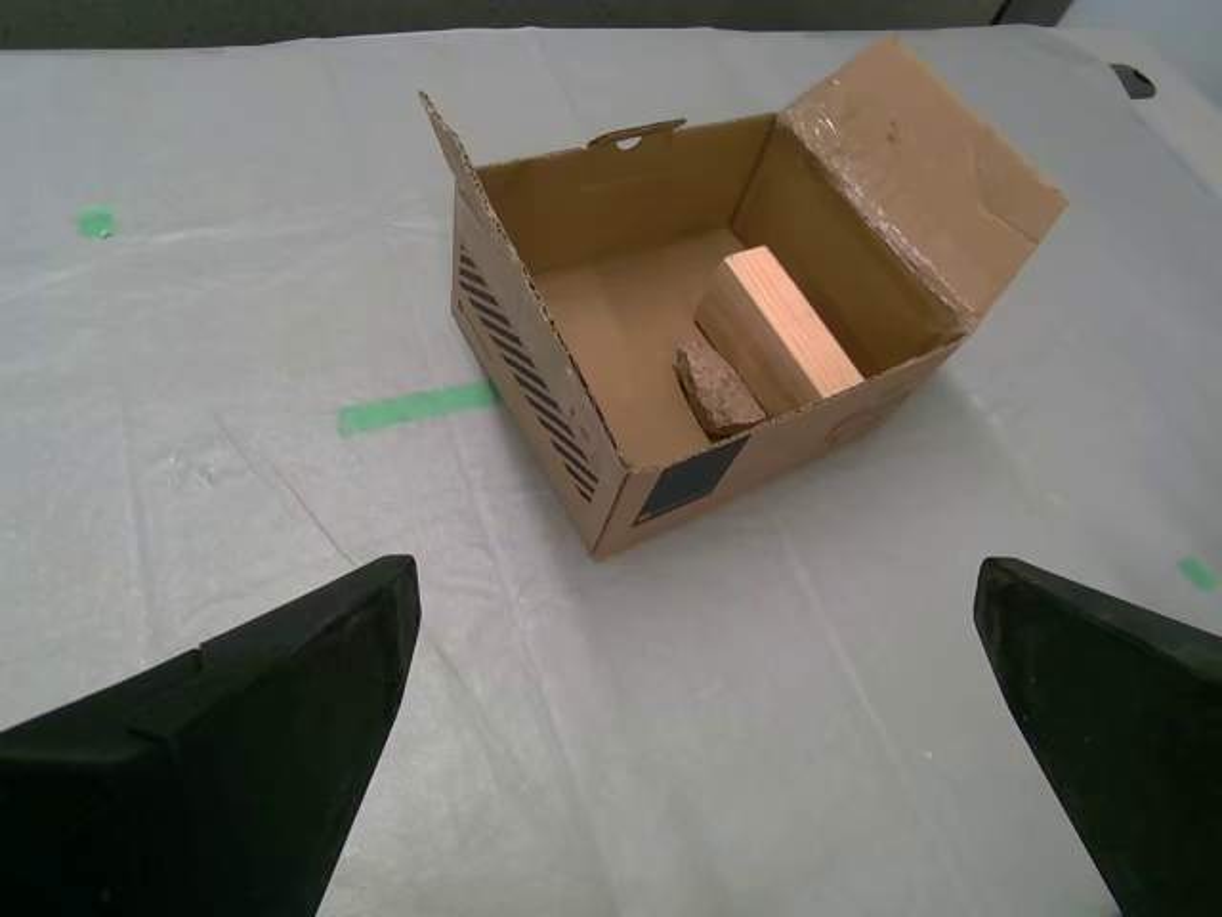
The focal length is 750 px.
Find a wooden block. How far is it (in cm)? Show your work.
Location: (757, 316)
Endpoints: (733, 365), (811, 306)
Size in pixels = sqrt((811 - 733)**2 + (365 - 306)**2) = 98 px
Physical size ~ 6.0 cm
Distance = focal length * physical size / size in pixels = 750 * 6.0 / 98 = 45.9 cm
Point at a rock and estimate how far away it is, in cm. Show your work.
Location: (718, 396)
Endpoints: (689, 404), (736, 373)
Size in pixels = sqrt((736 - 689)**2 + (404 - 373)**2) = 56 px
Physical size ~ 3.6 cm
Distance = focal length * physical size / size in pixels = 750 * 3.6 / 56 = 48.2 cm
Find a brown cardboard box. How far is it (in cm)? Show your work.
Location: (902, 214)
Endpoints: (474, 350), (965, 107)
Size in pixels = sqrt((965 - 474)**2 + (350 - 107)**2) = 548 px
Physical size ~ 31.6 cm
Distance = focal length * physical size / size in pixels = 750 * 31.6 / 548 = 43.2 cm
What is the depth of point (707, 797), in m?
0.371
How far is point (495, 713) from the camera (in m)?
0.369
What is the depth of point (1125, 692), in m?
0.079
